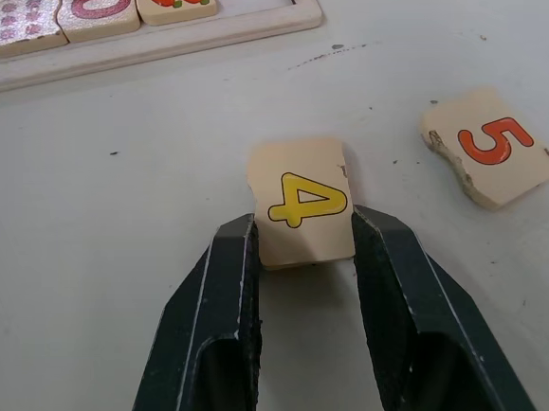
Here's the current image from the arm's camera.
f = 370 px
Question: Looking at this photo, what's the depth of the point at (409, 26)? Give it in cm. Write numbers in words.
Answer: Fourteen centimetres

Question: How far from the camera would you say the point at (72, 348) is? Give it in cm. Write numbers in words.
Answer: Nine centimetres

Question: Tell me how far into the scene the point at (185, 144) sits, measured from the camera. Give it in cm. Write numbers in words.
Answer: Twelve centimetres

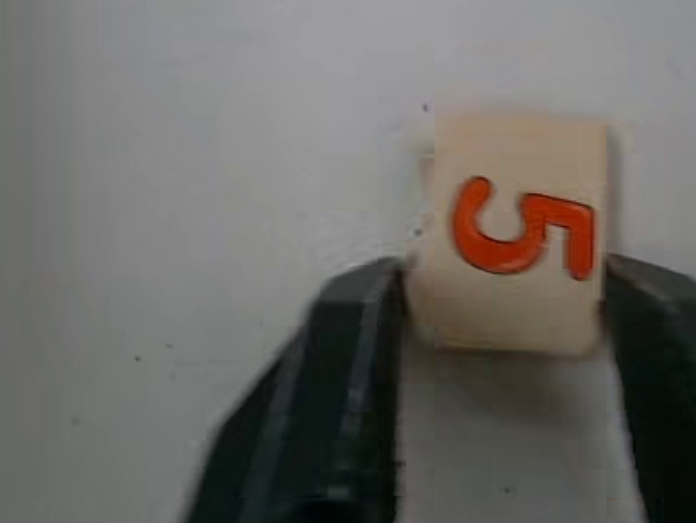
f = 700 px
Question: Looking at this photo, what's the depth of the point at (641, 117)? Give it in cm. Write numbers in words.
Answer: Ten centimetres

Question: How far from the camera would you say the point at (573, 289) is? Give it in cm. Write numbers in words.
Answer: Nine centimetres

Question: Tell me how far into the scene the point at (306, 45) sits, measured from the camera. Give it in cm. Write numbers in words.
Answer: Eleven centimetres

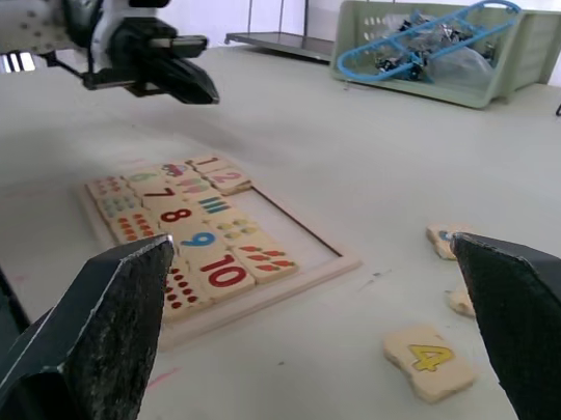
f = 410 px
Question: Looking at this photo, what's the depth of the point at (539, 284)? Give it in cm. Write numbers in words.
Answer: Seven centimetres

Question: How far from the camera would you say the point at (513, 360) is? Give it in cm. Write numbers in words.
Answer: Eight centimetres

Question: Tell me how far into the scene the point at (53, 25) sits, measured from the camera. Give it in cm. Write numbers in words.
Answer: Thirty-five centimetres

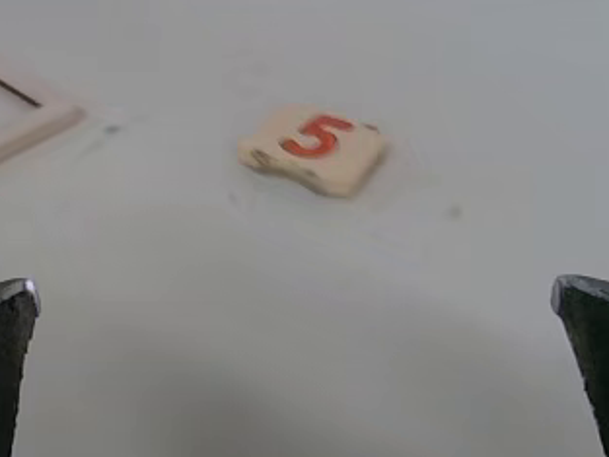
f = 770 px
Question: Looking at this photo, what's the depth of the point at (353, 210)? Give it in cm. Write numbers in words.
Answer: Nineteen centimetres

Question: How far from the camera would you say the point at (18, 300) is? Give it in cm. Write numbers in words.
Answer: Nine centimetres

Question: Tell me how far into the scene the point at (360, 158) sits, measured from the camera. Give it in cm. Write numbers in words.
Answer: Twenty centimetres

